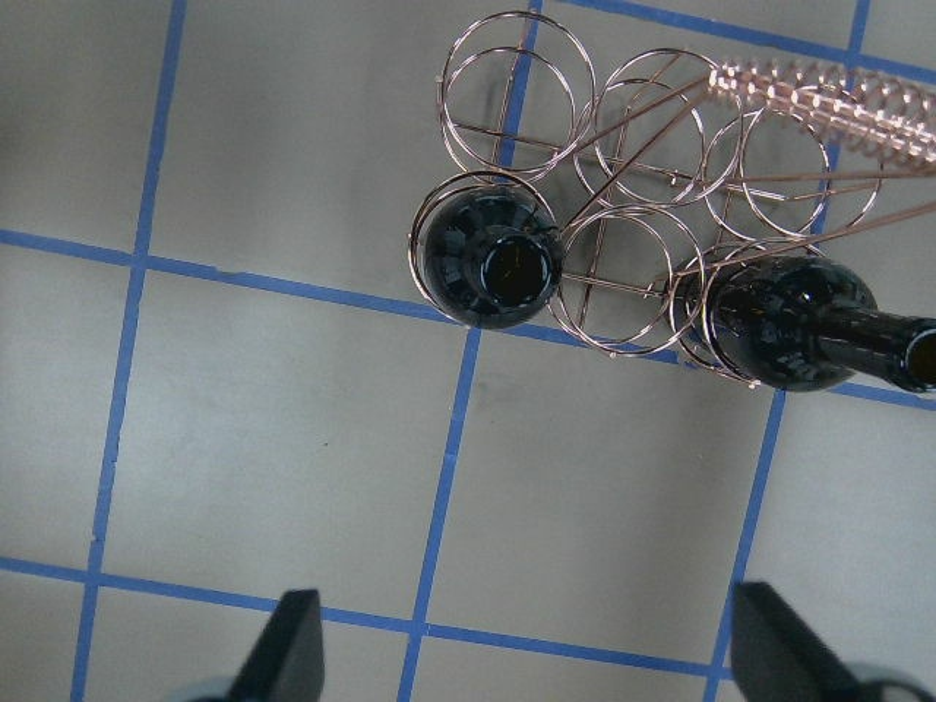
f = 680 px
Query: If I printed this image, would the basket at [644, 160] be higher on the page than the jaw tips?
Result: Yes
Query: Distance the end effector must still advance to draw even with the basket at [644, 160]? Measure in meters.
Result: ~0.345 meters
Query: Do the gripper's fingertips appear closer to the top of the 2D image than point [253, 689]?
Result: Yes
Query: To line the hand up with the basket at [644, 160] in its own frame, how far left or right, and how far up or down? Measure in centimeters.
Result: Right by 11.2 centimeters, up by 16.5 centimeters
